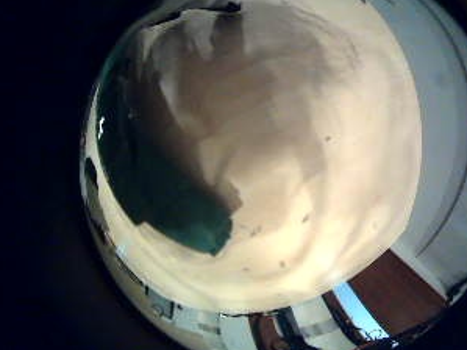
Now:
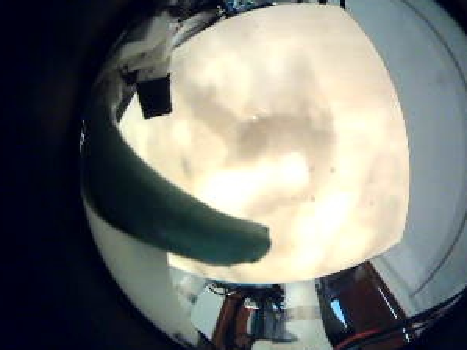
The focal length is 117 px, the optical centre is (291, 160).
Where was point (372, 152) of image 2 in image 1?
[384, 140]
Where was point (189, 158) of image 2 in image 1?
out of view
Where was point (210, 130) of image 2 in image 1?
out of view
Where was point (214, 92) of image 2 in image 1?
out of view
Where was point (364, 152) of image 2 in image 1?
[370, 145]
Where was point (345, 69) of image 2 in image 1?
out of view
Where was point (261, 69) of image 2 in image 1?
out of view
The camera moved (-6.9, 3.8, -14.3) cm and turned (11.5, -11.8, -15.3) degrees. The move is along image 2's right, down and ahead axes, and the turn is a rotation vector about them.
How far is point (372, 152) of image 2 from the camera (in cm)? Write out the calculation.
In image 1: (384, 140)
Lens distortion: too large to triangulate
Estimated depth: about 20.8 cm
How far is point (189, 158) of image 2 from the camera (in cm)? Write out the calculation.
In image 1: out of view, so can't triangulate
Estimated depth: about 20.3 cm
